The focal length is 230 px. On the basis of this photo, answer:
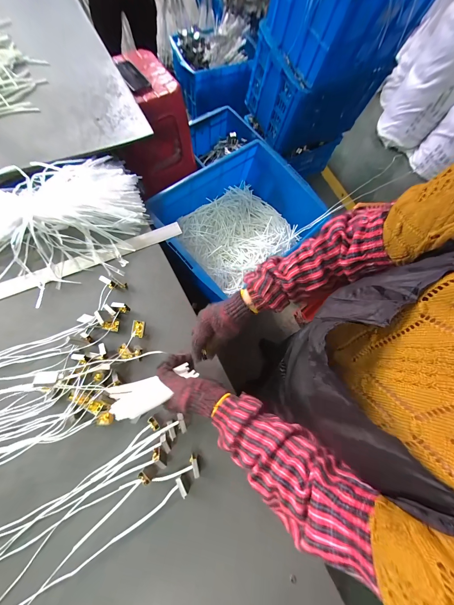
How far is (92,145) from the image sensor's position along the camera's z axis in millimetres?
630

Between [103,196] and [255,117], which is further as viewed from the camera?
[255,117]

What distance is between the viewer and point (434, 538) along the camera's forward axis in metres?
0.16

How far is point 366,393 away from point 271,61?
165.0 cm

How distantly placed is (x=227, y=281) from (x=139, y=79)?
80.6cm

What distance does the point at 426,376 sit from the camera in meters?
0.19

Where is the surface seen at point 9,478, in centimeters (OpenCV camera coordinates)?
(-40.9, 33.2, 43.1)

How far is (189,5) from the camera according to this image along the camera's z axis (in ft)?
5.67

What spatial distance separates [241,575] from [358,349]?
2.383 feet

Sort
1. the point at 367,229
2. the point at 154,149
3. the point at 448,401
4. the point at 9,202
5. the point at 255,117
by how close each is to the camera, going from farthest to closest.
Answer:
the point at 255,117 → the point at 154,149 → the point at 9,202 → the point at 367,229 → the point at 448,401

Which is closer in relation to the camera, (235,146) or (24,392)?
(24,392)

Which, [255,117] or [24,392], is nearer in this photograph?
[24,392]

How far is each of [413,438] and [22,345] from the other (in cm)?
66.1

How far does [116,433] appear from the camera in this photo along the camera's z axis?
0.47 meters

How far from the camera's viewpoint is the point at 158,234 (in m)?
0.61

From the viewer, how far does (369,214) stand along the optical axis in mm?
328

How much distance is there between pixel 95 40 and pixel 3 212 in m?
0.73

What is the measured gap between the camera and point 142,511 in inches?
16.55

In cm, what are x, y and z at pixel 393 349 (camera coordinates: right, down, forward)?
(15.9, 4.5, 21.9)

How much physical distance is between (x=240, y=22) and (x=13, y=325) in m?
2.41

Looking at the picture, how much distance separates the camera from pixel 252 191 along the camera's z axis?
3.408ft

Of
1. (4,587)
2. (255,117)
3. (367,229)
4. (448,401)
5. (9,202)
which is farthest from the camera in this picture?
(255,117)

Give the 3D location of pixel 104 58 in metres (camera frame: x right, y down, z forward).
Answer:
(-0.404, -0.805, 0.755)
